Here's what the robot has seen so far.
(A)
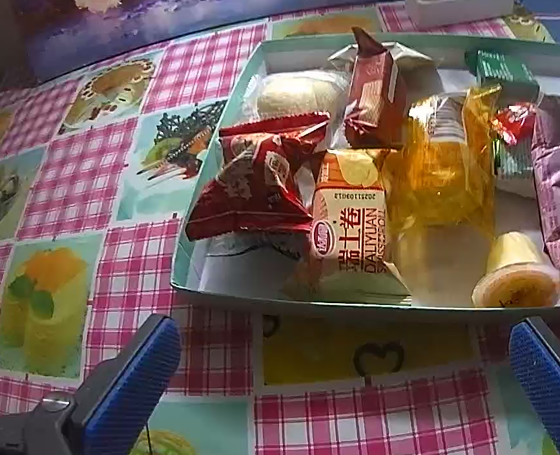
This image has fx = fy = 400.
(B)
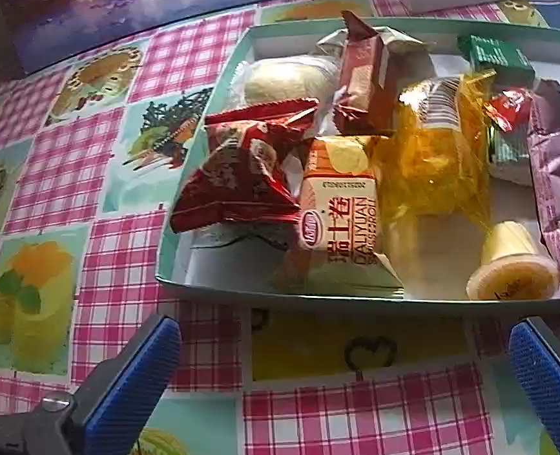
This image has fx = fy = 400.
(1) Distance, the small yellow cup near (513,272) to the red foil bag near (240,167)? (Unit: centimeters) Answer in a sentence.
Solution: As the crow flies, the small yellow cup near (513,272) to the red foil bag near (240,167) is 13.9 cm.
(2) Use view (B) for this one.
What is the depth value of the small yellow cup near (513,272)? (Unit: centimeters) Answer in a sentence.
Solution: Looking through the camera, the small yellow cup near (513,272) is about 16.0 cm away.
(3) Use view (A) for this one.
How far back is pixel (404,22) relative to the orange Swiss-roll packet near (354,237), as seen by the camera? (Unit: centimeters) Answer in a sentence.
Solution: With the orange Swiss-roll packet near (354,237) set to zero depth, pixel (404,22) sits at 15.8 cm.
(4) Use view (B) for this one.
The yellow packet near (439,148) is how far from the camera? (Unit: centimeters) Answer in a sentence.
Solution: The distance from the camera to the yellow packet near (439,148) is 18.6 cm.
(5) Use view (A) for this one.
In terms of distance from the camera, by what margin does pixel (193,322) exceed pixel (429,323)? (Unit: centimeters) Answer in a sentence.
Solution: Relative to the camera, pixel (193,322) is deeper than pixel (429,323) by 3.5 cm.
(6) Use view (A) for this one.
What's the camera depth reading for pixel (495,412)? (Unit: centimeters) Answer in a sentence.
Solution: Along the camera's viewing axis, pixel (495,412) is 16.6 cm out.
